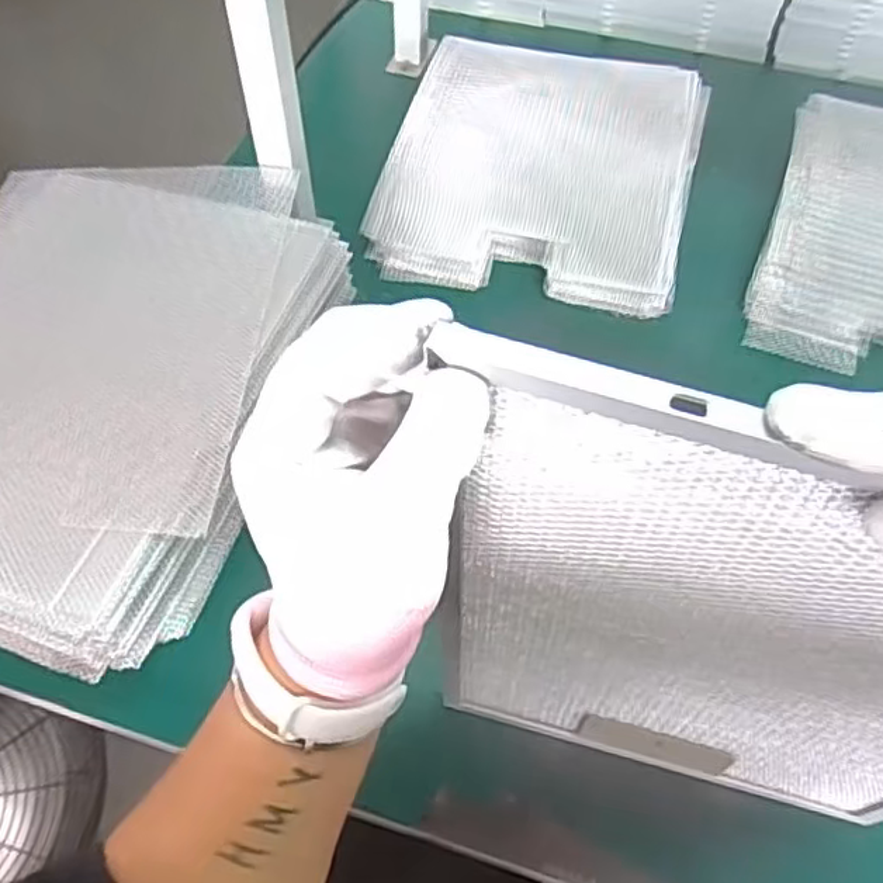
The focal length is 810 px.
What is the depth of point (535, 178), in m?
0.77
